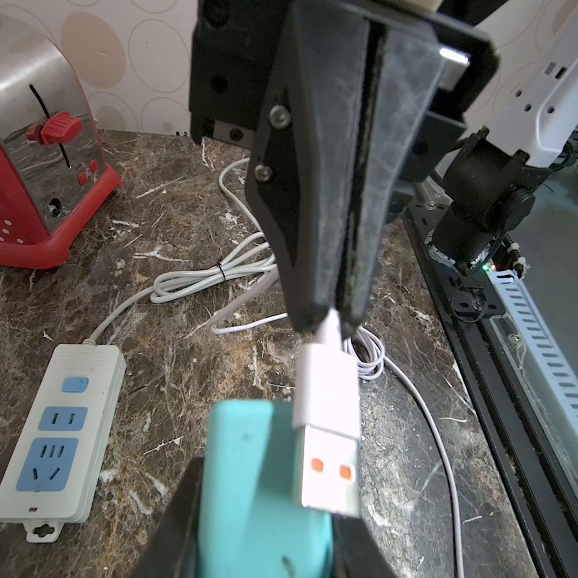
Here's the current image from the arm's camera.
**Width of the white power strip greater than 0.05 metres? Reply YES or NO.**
YES.

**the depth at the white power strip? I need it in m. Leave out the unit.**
0.227

